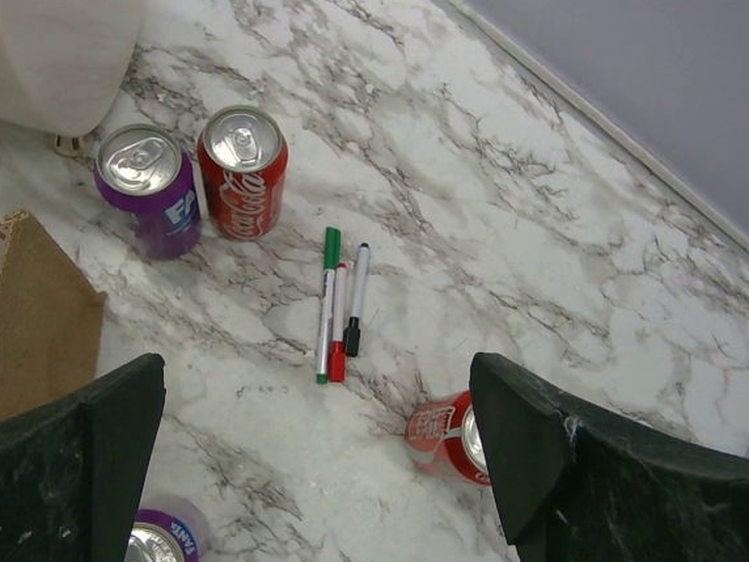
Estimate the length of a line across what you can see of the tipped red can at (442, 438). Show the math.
Physical span ≈ 5.4 cm
Opposite edges: (434, 400), (451, 477)
Span in pixels = √((451 - 434)² + (477 - 400)²) = 79 px
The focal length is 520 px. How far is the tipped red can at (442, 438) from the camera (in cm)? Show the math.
Distance from the camera = focal length × physical span / span in pixels = 520 × 5.4 / 79 = 35.5 cm
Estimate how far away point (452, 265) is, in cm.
48.7
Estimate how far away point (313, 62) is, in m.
0.52
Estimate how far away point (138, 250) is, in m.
0.44
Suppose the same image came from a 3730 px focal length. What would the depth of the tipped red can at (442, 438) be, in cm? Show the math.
Distance from the camera = focal length × physical span / span in pixels = 3730 × 5.4 / 79 = 255.0 cm
